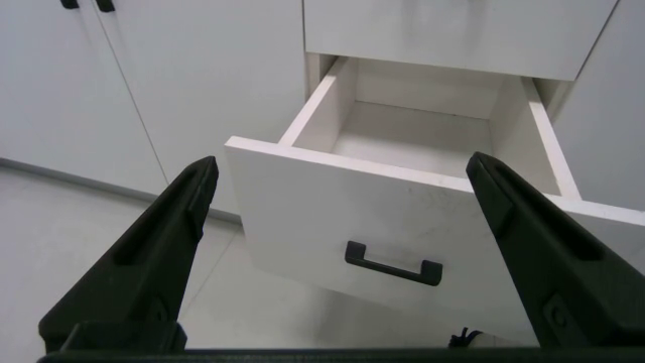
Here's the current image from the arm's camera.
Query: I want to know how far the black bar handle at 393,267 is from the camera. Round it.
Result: That's 35 centimeters.
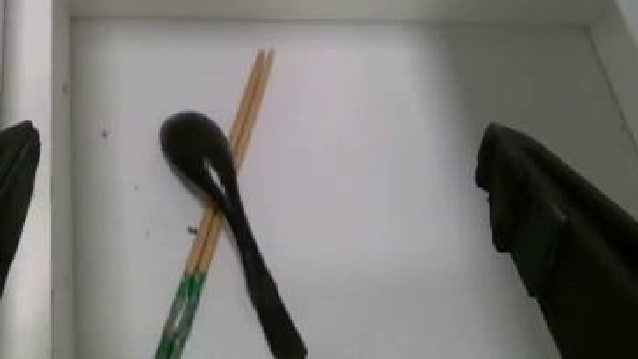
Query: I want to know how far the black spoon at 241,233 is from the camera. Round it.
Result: That's 34 centimeters.
